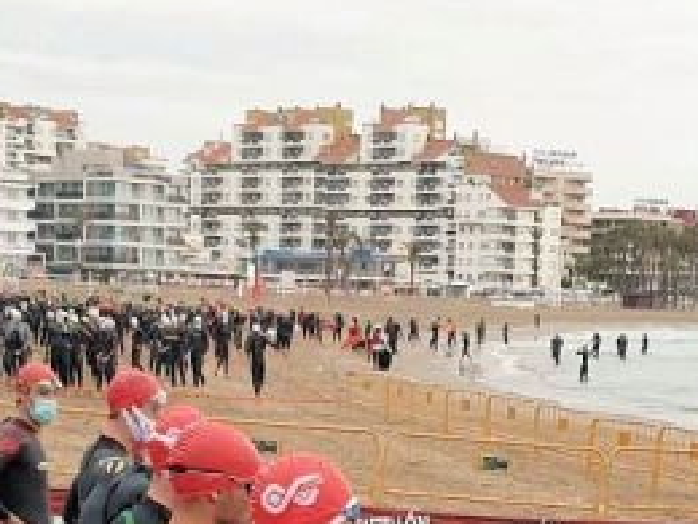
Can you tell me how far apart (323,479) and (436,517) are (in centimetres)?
753

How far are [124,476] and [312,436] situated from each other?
63.0 feet

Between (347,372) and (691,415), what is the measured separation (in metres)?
12.6

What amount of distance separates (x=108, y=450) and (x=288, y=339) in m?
49.6

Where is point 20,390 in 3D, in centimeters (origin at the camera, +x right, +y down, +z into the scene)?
(-179, 71, 776)

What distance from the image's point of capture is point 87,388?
109 ft

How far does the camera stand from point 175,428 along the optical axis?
596 cm

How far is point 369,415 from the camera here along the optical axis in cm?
3296

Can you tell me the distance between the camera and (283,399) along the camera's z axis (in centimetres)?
3586

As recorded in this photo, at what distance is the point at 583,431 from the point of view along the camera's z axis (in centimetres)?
3347

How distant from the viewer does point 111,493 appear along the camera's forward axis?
6.20 metres

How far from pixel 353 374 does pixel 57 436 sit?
85.5 feet

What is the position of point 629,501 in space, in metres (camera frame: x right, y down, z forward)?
(4.18, 3.57, 21.18)

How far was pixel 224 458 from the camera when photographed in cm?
395

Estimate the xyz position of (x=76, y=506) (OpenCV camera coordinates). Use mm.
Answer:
(-1474, 1324, 7677)

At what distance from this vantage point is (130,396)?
7.17 m

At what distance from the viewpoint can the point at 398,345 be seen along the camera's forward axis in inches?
3002
